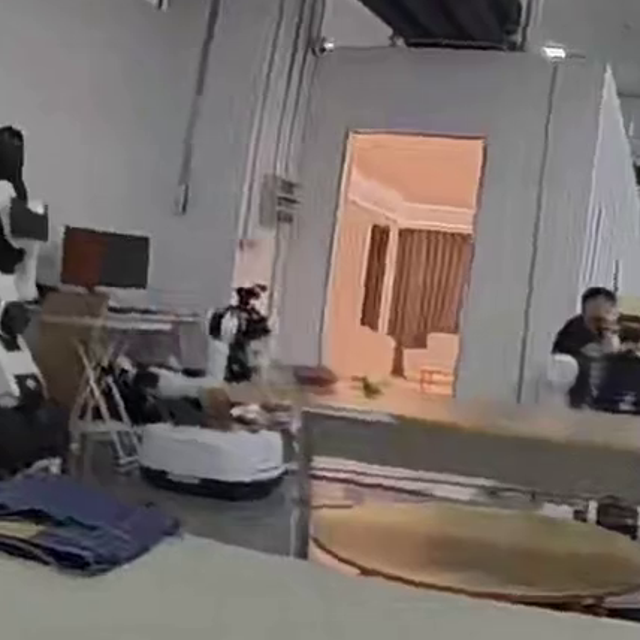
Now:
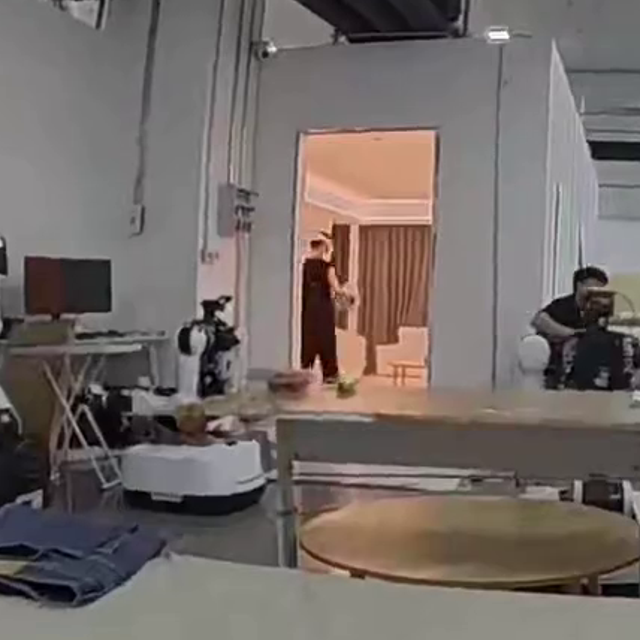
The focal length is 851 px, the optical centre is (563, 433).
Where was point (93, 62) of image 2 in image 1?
[151, 40]
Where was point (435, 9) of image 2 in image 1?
[495, 21]
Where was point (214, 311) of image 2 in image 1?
[248, 299]
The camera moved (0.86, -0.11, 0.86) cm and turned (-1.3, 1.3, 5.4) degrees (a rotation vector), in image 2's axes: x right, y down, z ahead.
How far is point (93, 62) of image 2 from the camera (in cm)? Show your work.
Match in image 1: (151, 40)
Lens distortion: too large to triangulate
Depth ~ 521.6 cm
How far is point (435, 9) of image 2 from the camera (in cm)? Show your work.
Match in image 1: (495, 21)
Lens distortion: too large to triangulate
Depth ~ 569.8 cm
